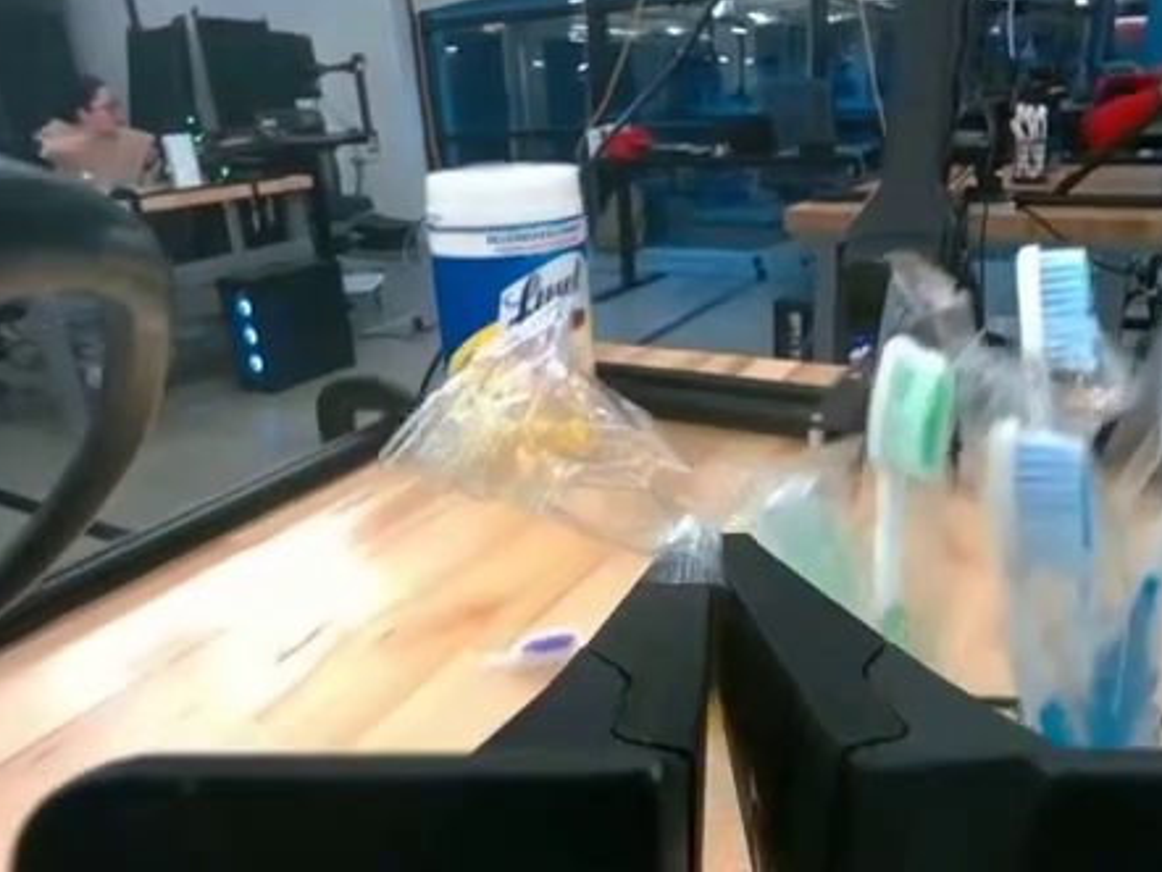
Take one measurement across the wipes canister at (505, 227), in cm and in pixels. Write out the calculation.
Physical size ~ 10.6 cm
Edges: (502, 163), (512, 326)
Size in the image = sqrt((512 - 502)**2 + (326 - 163)**2) = 163 px
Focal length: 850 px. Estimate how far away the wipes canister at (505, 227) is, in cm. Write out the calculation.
Distance = focal length * physical size / size in the image = 850 * 10.6 / 163 = 55.3 cm
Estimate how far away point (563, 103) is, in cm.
508.9
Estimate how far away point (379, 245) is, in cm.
518.7
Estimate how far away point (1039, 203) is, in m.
1.693
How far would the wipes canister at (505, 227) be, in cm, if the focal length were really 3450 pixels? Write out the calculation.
Distance = focal length * physical size / size in the image = 3450 * 10.6 / 163 = 224.4 cm
